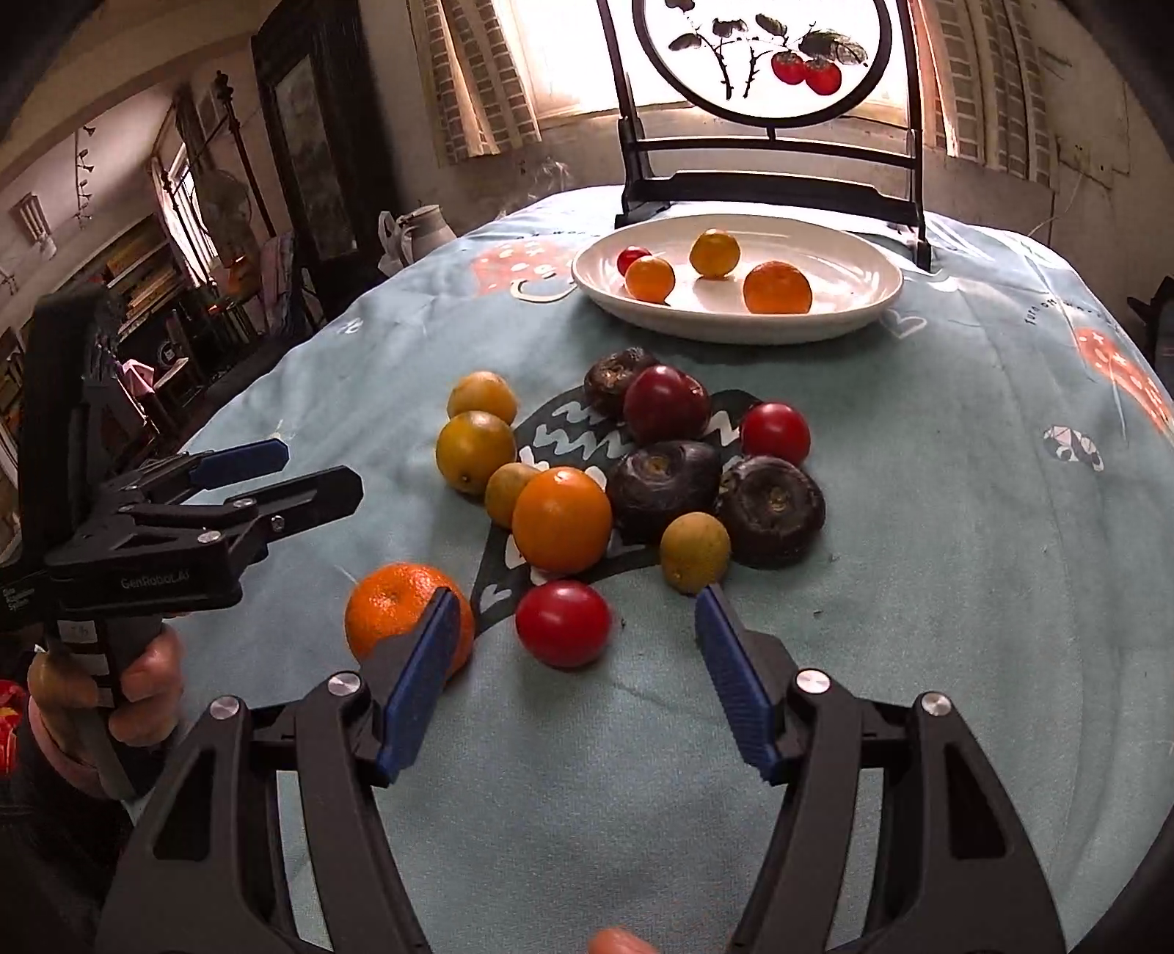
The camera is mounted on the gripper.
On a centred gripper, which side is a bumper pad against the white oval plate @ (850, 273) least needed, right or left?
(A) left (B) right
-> (A) left
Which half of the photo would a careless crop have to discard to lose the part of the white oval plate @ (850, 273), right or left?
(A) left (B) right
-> (B) right
